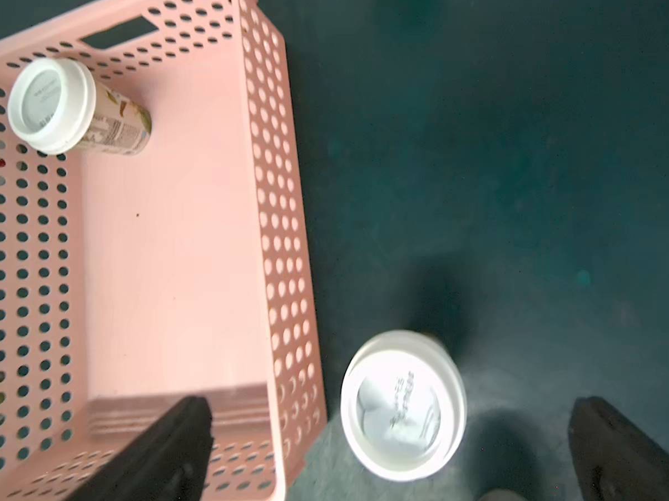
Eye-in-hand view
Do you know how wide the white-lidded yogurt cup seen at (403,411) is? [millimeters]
69 millimeters
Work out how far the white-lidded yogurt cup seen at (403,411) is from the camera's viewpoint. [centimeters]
20.4 centimeters
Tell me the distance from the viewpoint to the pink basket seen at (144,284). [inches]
13.6 inches
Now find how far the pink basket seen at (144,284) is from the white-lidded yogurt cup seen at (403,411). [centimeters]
27.6 centimeters
